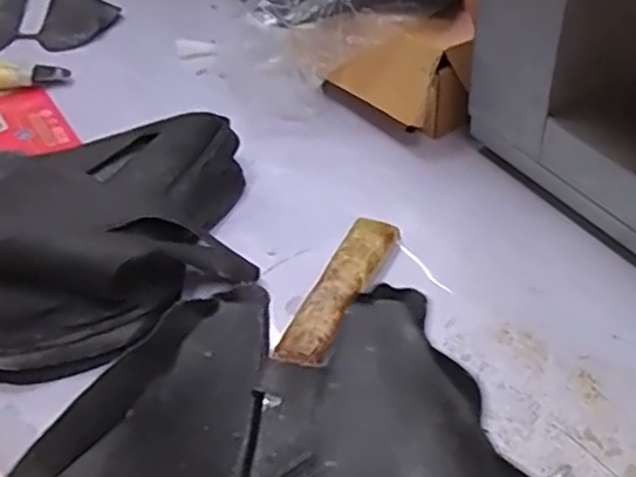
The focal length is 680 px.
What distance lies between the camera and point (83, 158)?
613 millimetres

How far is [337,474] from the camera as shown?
0.20m

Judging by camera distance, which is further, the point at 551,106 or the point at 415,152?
the point at 415,152

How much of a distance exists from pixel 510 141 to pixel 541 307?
0.529 ft

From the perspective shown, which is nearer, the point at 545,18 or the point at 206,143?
the point at 545,18

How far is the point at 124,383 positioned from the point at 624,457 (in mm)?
339

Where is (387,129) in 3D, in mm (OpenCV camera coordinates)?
(73, -111, 701)

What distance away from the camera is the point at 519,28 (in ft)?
1.77

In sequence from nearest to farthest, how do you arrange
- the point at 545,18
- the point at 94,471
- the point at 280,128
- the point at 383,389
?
the point at 383,389 → the point at 94,471 → the point at 545,18 → the point at 280,128

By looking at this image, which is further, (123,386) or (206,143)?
(206,143)

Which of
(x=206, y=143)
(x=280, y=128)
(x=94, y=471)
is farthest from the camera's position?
(x=280, y=128)

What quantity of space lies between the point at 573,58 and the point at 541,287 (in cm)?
19.2

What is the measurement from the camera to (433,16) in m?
0.68

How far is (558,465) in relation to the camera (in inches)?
16.76

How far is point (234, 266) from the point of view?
0.53 m

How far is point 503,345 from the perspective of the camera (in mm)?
501

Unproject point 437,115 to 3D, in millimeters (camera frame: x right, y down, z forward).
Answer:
(121, -122, 673)

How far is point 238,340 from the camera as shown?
0.24 meters

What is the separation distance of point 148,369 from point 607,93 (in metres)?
0.49

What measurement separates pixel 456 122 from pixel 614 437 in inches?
14.56

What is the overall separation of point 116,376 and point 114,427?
0.02m

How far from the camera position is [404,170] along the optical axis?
67.2 cm

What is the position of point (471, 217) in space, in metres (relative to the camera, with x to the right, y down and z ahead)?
(0.143, -0.020, 0.619)
